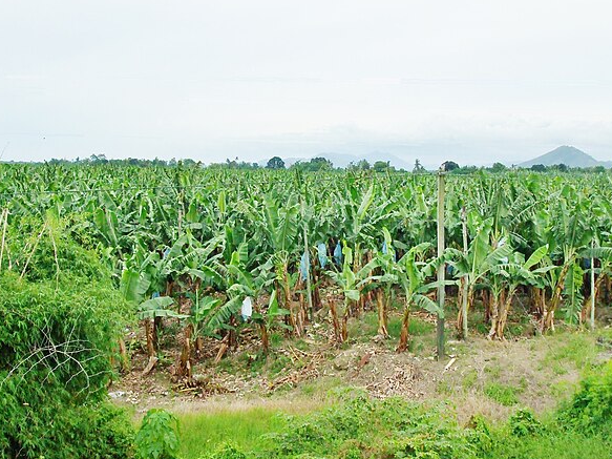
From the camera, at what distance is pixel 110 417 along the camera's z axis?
23.4ft

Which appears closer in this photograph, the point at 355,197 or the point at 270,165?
the point at 355,197

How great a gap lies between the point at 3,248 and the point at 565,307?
11.6 meters

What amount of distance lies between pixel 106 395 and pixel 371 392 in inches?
167

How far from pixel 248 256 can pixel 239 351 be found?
1.83m

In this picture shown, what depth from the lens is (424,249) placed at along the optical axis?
40.6 ft

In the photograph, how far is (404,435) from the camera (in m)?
6.15

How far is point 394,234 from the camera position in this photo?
1367 cm

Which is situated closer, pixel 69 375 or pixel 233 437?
pixel 69 375

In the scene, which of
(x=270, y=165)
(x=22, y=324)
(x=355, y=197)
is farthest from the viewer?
(x=270, y=165)

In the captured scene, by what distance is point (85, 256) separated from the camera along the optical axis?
7419mm

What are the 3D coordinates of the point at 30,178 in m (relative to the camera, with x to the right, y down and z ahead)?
(-10.56, -1.98, 23.92)

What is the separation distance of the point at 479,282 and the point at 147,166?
2698cm

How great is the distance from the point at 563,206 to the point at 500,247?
85.4 inches

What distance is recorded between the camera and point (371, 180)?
18194 millimetres

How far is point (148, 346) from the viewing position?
1120 centimetres

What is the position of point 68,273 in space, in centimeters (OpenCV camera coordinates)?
(-266, 49, 701)

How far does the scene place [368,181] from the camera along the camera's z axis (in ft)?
63.6

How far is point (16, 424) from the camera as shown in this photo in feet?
19.0

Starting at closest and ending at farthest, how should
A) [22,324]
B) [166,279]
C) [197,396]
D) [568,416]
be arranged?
[22,324] < [568,416] < [197,396] < [166,279]

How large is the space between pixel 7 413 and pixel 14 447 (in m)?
0.43

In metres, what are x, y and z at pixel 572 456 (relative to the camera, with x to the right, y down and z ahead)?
(2.76, 2.34, 6.49)

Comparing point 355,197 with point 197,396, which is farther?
point 355,197
